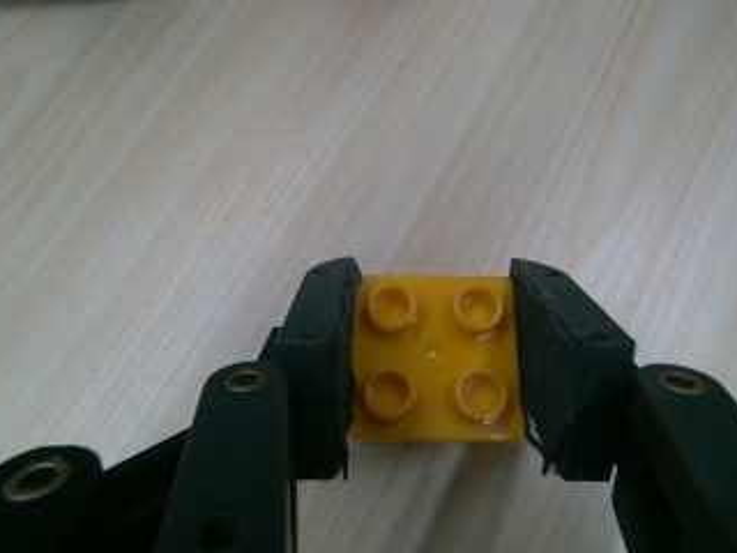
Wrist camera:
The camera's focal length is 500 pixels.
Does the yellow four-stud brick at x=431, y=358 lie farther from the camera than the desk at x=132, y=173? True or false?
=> False.
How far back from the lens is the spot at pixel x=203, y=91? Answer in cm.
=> 14.8 cm or so.
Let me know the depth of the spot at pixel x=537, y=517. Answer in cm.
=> I'd say 10.0 cm.
